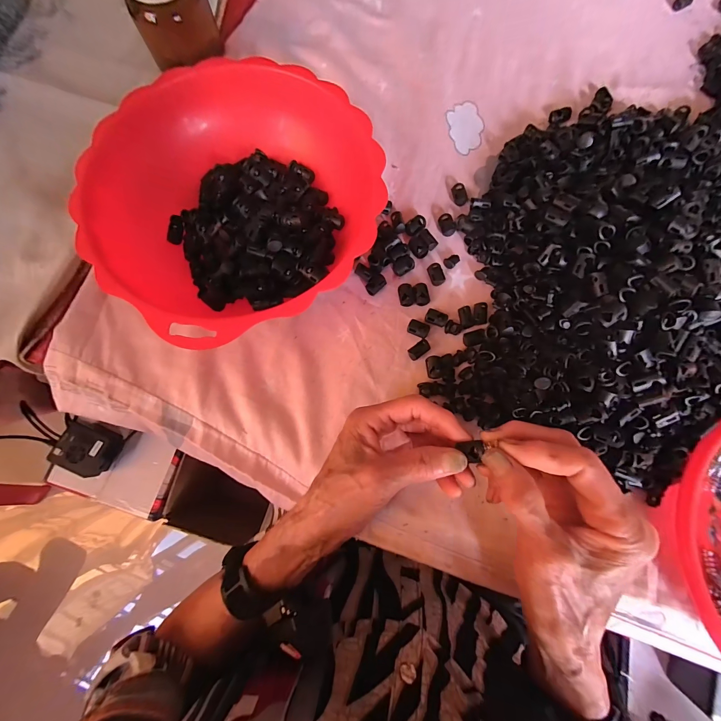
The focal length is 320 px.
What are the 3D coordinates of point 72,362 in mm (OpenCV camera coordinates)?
(-263, 2, 292)

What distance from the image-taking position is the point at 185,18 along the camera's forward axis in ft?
1.052

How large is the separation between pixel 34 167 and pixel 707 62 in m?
0.756

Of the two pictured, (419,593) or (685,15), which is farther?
(685,15)

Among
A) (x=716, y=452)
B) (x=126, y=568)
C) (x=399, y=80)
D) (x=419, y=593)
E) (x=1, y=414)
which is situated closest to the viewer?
(x=716, y=452)

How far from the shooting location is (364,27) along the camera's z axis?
38.2 centimetres

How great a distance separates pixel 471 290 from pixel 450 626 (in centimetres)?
32.8

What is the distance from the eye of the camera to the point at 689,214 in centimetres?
25.7

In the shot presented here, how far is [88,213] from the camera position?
25.2cm

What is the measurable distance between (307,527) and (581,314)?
262 millimetres

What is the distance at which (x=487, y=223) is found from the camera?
312 millimetres

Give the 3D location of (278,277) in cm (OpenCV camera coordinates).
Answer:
(-7.0, -7.2, 27.5)

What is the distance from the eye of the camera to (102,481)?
0.567 meters

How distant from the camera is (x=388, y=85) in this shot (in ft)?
1.187

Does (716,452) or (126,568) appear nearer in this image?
(716,452)

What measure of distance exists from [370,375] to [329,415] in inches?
2.04

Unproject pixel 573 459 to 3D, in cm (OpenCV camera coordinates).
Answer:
(12.0, 5.6, 17.9)

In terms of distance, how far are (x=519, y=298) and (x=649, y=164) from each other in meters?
0.176

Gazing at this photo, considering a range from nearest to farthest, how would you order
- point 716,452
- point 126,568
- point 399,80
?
1. point 716,452
2. point 399,80
3. point 126,568

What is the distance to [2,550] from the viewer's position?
1833 millimetres

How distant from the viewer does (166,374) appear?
0.967 ft

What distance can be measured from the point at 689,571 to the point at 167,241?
1.653 ft
